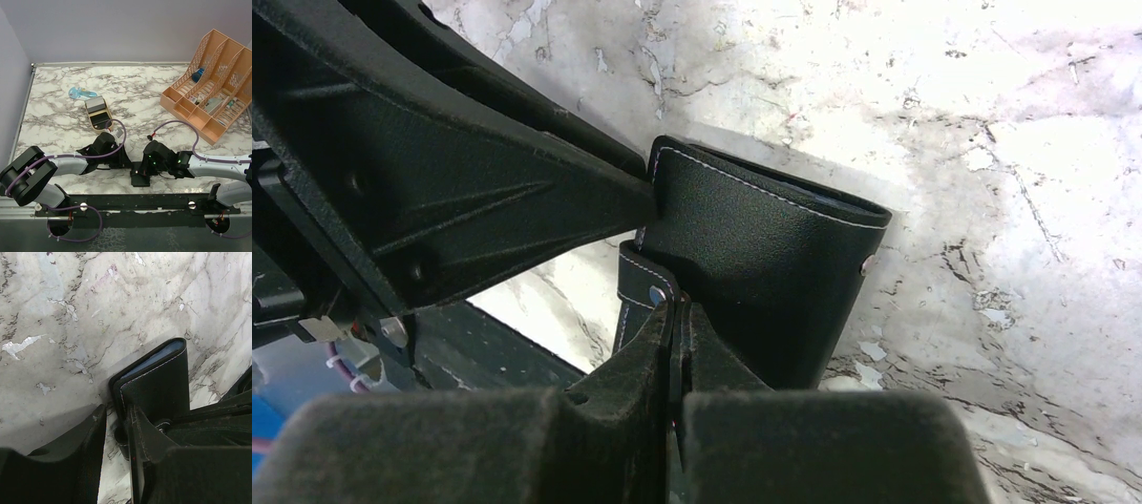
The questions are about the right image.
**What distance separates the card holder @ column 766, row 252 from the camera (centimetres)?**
13.7

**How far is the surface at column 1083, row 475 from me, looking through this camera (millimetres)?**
132

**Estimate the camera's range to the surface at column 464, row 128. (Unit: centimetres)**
11.1

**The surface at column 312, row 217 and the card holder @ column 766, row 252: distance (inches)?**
4.6

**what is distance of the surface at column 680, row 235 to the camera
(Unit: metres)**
0.152

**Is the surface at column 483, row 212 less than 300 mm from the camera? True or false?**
True.

